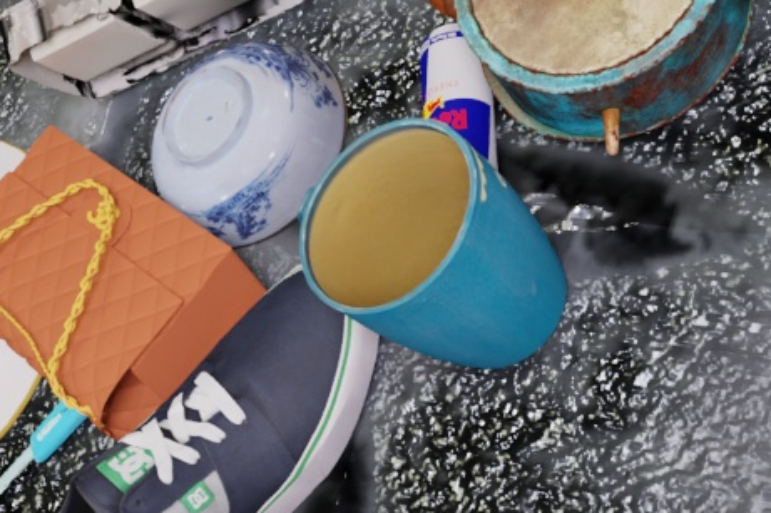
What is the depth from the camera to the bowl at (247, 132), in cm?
78.9
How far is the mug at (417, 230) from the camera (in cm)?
65.9
